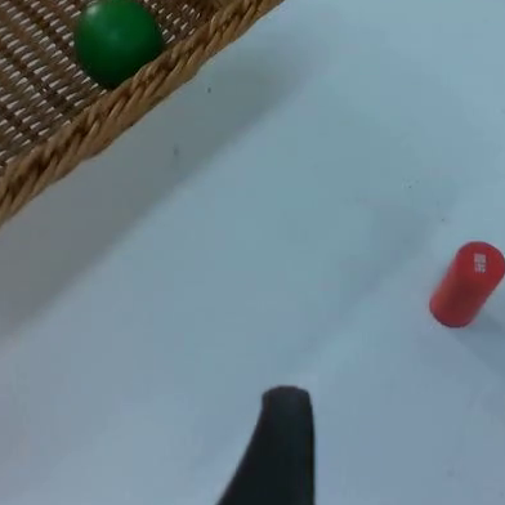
Prompt: Next, the distance between the ball at <117, 40> and the cylinder at <469, 284>.
Response: 24.6 cm

Prompt: Give the depth of the cylinder at <469, 284> relative to the camera.
Response: 44.7 cm

Prompt: gripper aperture needed for the cylinder at <469, 284>?
Response: 2.7 cm

Prompt: camera to the ball at <117, 40> distance pls
Response: 45.7 cm

